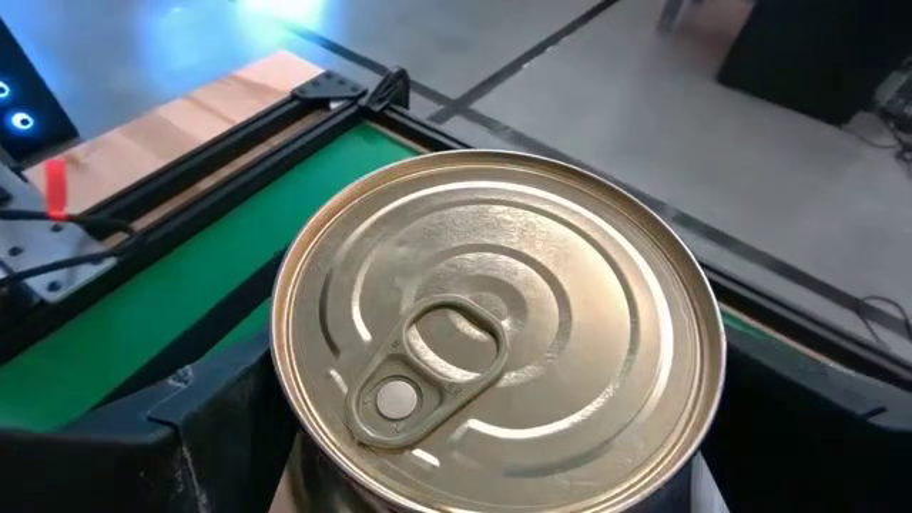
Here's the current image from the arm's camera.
- the gold tin at x=499, y=339 less than 1 centimeter from the end effector fingertips
(Y/N)
- N
